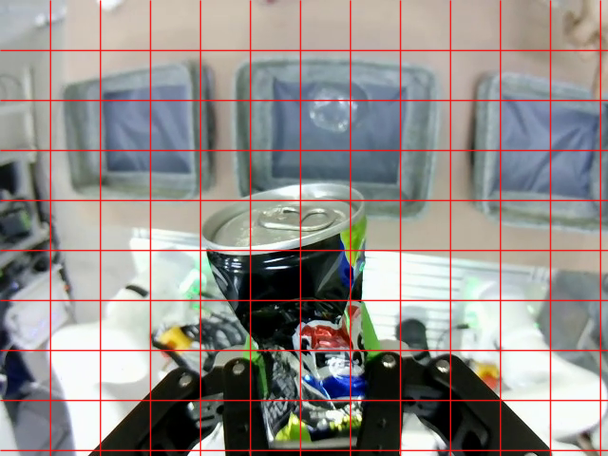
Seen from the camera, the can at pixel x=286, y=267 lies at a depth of 11.3 cm.
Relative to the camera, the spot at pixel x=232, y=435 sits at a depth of 8.3 cm.
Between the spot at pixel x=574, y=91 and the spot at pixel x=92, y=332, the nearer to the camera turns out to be the spot at pixel x=574, y=91.
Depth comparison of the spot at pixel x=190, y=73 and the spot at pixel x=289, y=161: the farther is the spot at pixel x=289, y=161.
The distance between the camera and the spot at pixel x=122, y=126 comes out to 57.9 cm.
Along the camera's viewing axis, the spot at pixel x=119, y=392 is 52.6 cm out.
